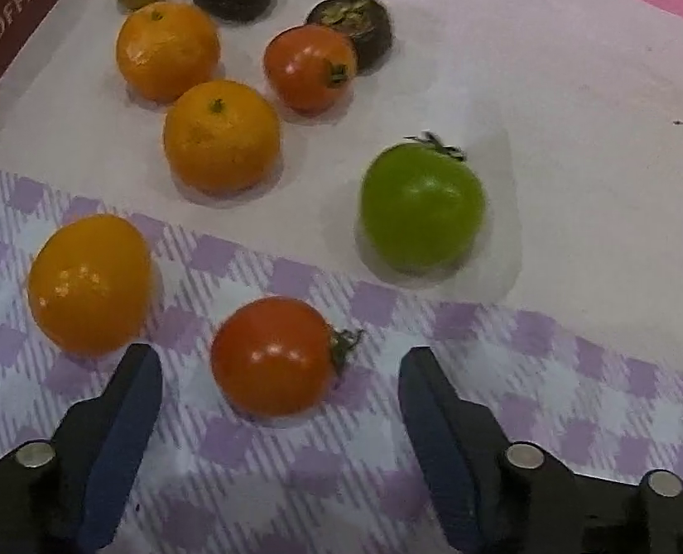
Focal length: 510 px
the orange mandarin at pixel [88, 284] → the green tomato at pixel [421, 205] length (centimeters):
9.0
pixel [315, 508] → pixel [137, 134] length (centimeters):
14.2
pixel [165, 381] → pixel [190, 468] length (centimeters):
2.6
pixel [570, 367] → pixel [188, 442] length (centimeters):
11.3
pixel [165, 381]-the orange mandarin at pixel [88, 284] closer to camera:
orange mandarin at pixel [88, 284]
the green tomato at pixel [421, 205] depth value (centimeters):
13.6
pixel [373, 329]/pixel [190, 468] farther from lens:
pixel [373, 329]
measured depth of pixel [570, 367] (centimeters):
14.3
